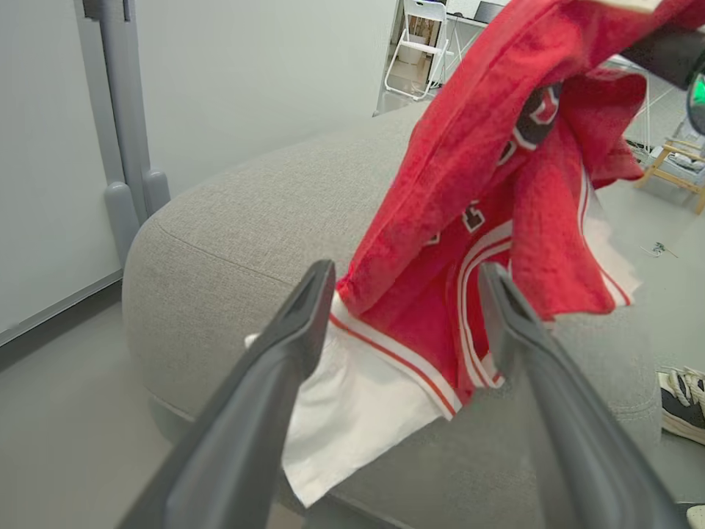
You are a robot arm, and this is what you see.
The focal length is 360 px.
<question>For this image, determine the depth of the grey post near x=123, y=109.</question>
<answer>566 mm.</answer>
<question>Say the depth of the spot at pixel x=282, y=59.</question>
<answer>The depth is 829 mm.</answer>
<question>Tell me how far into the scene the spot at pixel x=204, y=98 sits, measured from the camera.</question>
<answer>Maybe 686 mm.</answer>
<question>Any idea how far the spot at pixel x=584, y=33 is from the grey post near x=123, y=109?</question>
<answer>I'd say 634 mm.</answer>
